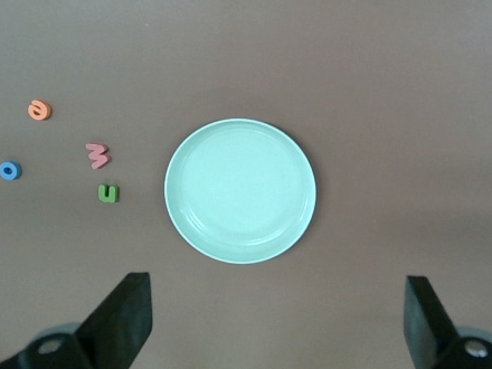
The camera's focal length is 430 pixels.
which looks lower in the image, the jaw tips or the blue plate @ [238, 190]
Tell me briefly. The jaw tips are lower in the image.
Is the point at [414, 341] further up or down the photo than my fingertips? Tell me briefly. In the photo, the point at [414, 341] appears further down.
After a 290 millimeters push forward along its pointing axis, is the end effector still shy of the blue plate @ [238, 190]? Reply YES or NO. YES
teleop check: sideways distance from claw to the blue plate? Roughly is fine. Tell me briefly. 82 millimeters left, approximately.
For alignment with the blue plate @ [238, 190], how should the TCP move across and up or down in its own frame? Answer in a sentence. You'd move 82 millimeters left and 74 millimeters down.
